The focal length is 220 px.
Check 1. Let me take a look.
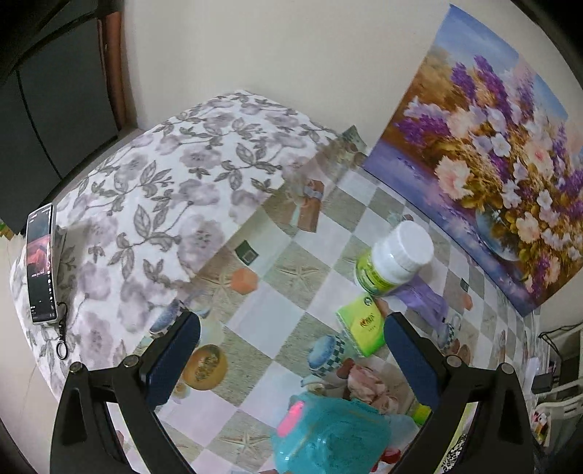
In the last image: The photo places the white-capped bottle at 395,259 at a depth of 204 millimeters.
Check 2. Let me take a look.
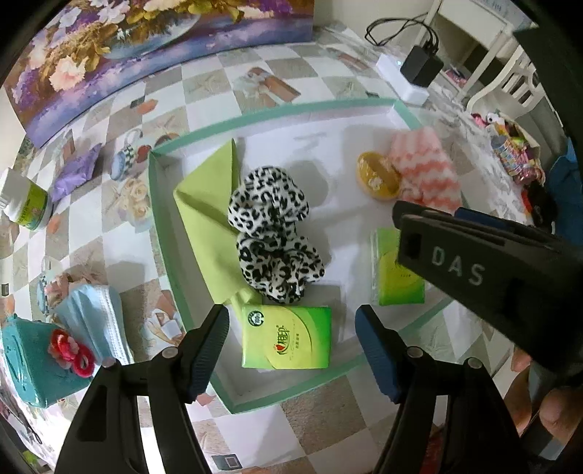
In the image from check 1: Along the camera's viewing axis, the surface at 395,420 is 172 millimeters out.
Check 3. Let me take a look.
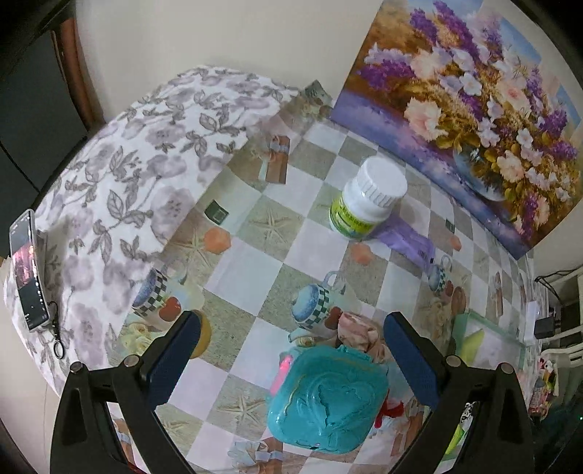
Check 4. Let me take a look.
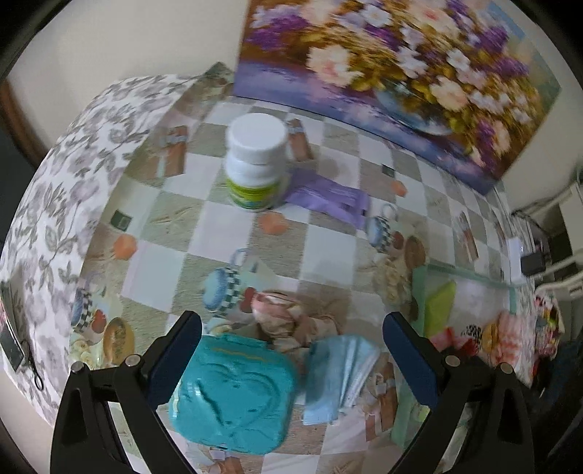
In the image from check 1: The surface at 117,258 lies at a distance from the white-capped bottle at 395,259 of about 330 millimeters.
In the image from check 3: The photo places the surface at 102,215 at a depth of 225 millimeters.
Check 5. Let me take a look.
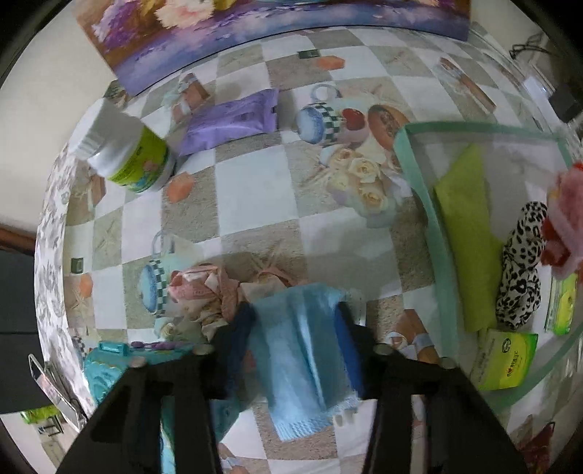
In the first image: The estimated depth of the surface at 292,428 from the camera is 137 millimeters.
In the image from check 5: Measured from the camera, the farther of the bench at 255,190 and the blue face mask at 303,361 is the bench.
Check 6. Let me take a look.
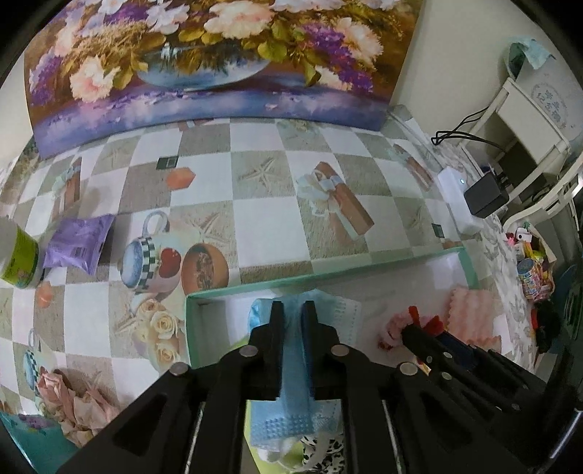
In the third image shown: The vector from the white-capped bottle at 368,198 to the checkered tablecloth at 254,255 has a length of 134 millimeters.
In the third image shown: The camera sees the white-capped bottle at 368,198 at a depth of 201 millimeters.
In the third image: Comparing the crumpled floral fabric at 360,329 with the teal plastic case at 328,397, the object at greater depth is the crumpled floral fabric.
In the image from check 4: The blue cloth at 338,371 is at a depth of 179 millimeters.
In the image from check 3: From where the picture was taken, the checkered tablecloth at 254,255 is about 246 millimeters away.
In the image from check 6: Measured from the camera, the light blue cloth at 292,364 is 103 millimeters away.
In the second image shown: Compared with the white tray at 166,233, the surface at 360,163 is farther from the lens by 32 millimeters.
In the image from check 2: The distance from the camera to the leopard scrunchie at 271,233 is 151 millimeters.
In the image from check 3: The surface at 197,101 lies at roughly 329 millimeters from the camera.
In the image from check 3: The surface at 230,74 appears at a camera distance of 381 millimeters.
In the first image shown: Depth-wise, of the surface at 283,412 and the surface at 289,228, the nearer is the surface at 283,412.
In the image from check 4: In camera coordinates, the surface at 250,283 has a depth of 227 millimeters.
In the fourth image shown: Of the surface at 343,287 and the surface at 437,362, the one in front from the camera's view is the surface at 437,362.
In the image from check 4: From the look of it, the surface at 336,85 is 284 millimeters from the camera.
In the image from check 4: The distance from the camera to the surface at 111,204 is 196 millimeters.
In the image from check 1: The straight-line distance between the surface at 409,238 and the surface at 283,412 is 222 millimeters.
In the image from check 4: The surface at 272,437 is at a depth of 108 millimeters.
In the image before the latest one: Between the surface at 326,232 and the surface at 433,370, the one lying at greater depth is the surface at 326,232.
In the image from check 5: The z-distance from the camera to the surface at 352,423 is 129 millimeters.
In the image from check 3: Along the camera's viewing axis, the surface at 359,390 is 133 millimeters out.
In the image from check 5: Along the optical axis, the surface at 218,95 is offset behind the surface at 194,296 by 53 millimeters.
